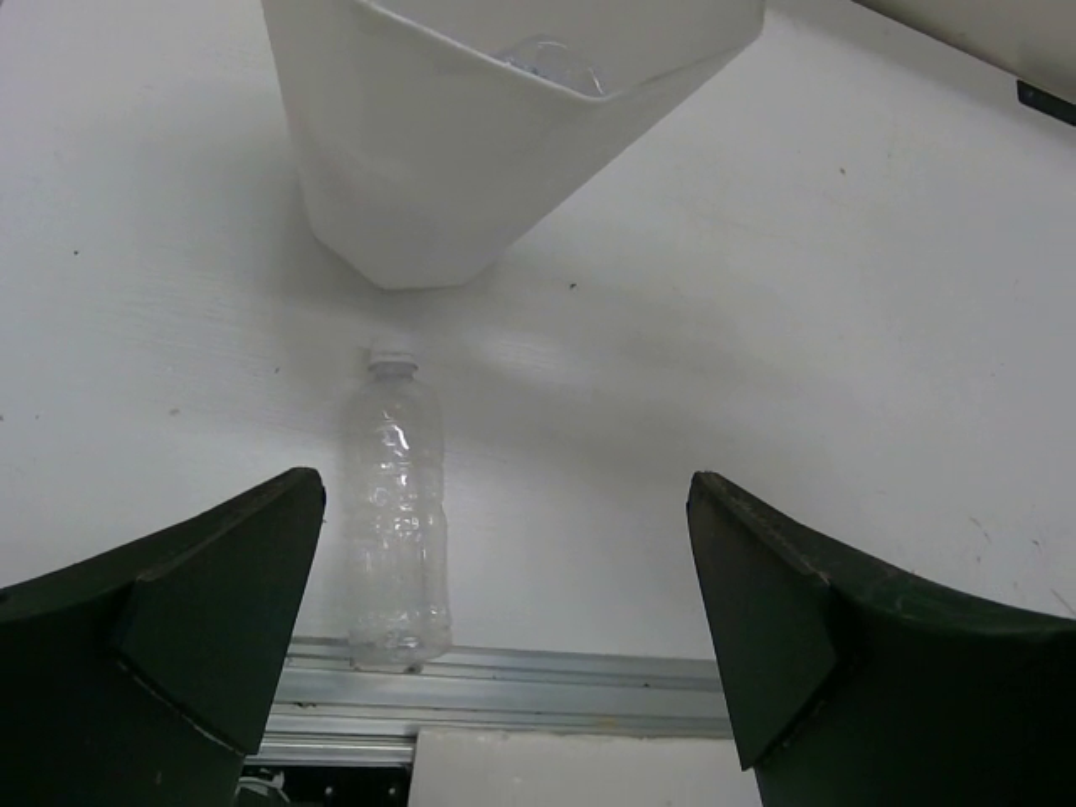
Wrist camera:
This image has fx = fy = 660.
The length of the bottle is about 0.22 metres.
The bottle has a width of 0.07 metres.
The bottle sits 0.46 metres from the camera.
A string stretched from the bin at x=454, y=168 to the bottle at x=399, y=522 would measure 0.26 metres.
